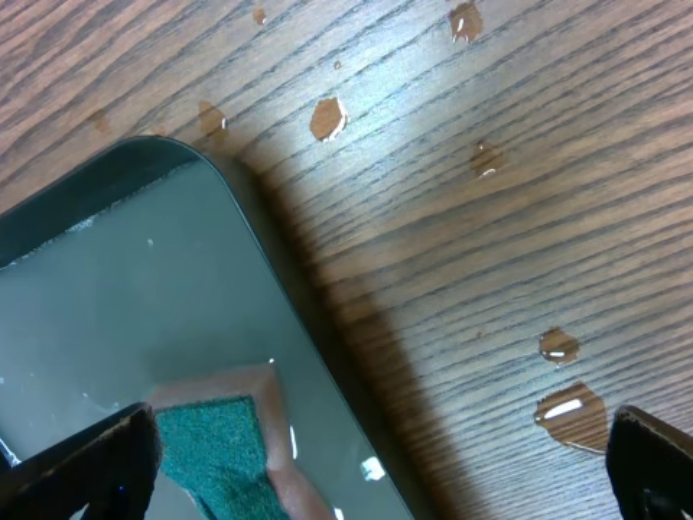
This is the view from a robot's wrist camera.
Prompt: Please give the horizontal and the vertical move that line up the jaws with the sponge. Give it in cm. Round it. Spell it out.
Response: left: seven centimetres; down: eight centimetres

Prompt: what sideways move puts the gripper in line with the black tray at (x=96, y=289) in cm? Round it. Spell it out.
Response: left: twelve centimetres

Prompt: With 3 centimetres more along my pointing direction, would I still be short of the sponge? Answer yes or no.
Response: yes

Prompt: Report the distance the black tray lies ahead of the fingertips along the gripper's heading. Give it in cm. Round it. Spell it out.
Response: ten centimetres

